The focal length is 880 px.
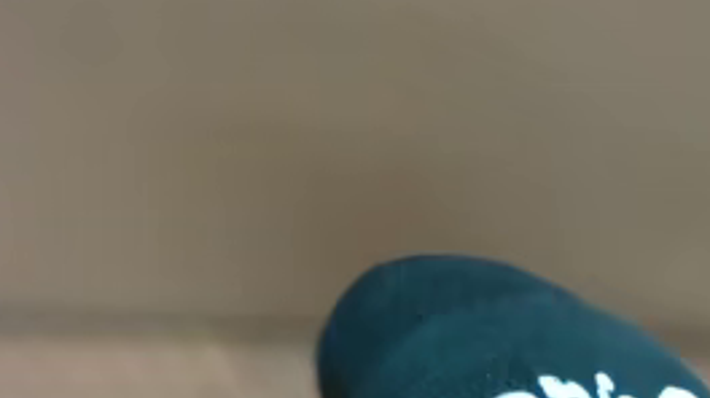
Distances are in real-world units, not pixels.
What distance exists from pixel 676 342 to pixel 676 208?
19.8cm

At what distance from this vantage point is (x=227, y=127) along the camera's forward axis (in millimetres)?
437

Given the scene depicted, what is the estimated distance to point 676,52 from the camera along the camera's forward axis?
0.368m

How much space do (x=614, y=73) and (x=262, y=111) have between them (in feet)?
0.530

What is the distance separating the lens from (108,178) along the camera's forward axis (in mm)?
484

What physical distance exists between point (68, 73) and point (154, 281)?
188mm

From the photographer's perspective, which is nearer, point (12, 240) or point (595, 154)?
point (595, 154)

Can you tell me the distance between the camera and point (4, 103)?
1.438 feet

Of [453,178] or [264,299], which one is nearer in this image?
[453,178]

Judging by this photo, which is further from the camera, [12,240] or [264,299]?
[264,299]

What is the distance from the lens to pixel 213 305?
601mm

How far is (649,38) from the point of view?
1.191 ft

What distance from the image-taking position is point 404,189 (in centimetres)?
47.0

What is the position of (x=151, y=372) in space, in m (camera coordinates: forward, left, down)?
(0.613, 0.130, 0.116)

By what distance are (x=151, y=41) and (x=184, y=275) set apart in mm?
209

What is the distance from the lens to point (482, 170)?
45.0cm

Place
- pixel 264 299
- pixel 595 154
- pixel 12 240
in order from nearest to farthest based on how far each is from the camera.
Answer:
pixel 595 154 < pixel 12 240 < pixel 264 299

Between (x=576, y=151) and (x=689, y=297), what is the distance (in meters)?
0.198

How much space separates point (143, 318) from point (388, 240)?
0.200 m

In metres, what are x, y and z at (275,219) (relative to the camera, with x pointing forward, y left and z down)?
(0.505, 0.041, 0.012)

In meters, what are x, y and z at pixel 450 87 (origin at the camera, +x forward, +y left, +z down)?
(0.399, -0.044, -0.050)

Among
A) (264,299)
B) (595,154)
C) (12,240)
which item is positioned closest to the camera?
(595,154)

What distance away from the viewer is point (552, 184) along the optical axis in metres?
0.458
